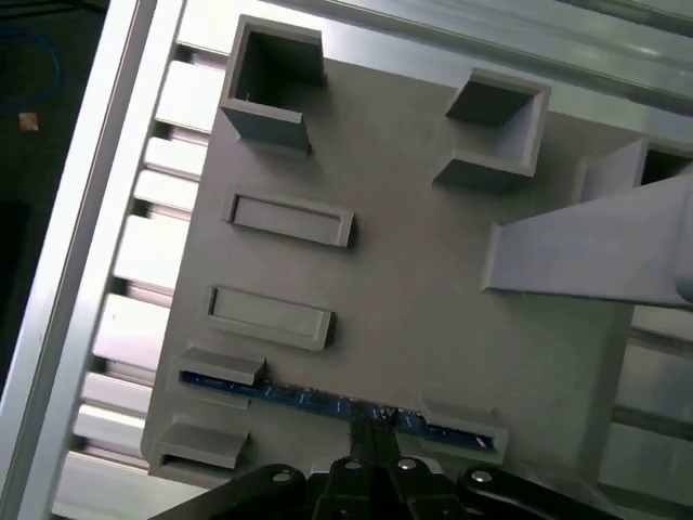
the grey tray seen at (413, 283) depth estimate (centimeters): 20.4
the ram seen at (287, 394) depth estimate (centimeters): 18.6
the surface at (115, 394) depth estimate (centimeters): 20.8
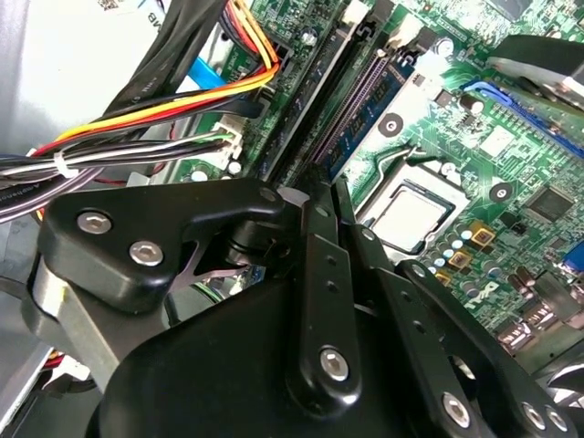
the surface at (315, 151) depth estimate (centimeters): 17.6
the dark blue-green ram seen at (388, 87) depth estimate (centimeters): 16.1
the CPU seen at (415, 214) depth estimate (centimeters): 19.4
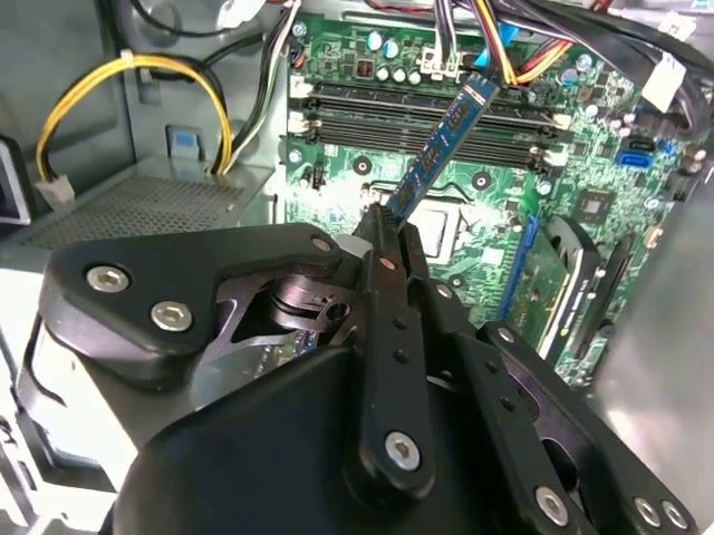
the surface at (68, 334) depth estimate (centimeters): 7.1
the square processor socket seen at (437, 233) depth estimate (centimeters): 29.4
the surface at (377, 215) depth estimate (centimeters): 16.0
